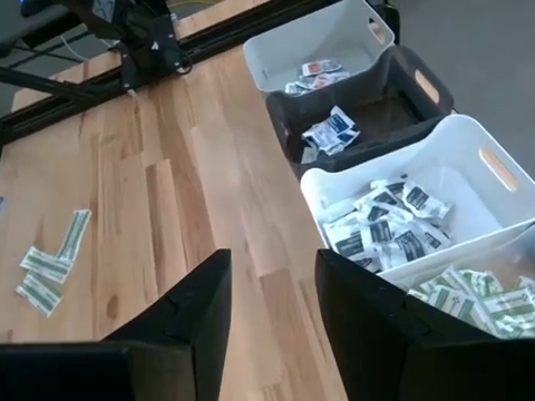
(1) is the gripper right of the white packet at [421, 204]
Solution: no
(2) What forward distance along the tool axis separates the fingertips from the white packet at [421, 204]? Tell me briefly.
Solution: That'd be 28.1 centimetres.
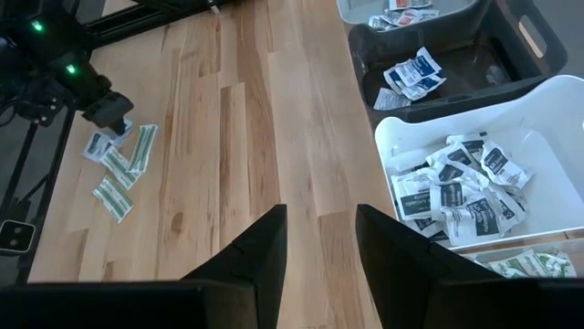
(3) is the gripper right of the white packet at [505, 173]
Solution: no
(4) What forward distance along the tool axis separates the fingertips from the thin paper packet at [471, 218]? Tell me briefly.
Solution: That'd be 14.9 centimetres.
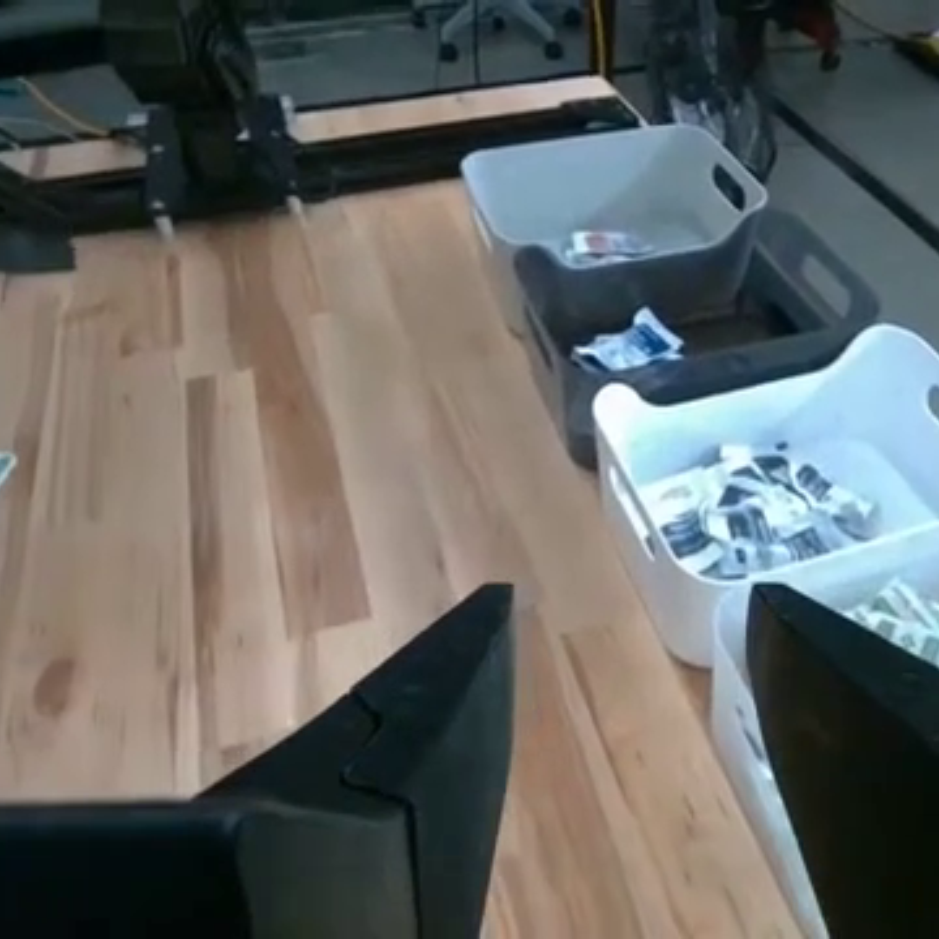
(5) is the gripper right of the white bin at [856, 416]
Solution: no
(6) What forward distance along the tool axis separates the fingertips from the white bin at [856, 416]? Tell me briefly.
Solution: That'd be 39.0 centimetres.
